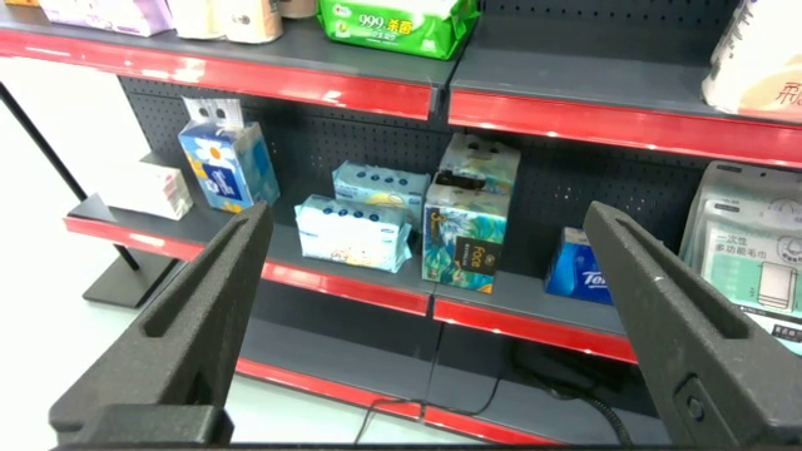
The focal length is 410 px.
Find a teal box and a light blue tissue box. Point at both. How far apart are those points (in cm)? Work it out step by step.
Teal box: pixel (223, 149), depth: about 76.8 cm
Light blue tissue box: pixel (352, 232), depth: about 73.1 cm
Gap across the image: about 29.2 cm
Depth gap = 76.8 - 73.1 = 3.7 cm
Total distance = sqrt(gap across the image^2 + depth gap^2) = sqrt(29.2^2 + 3.7^2) = 29.4 cm
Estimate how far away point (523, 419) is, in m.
0.919
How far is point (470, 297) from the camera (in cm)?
73.0
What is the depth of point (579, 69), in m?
0.511
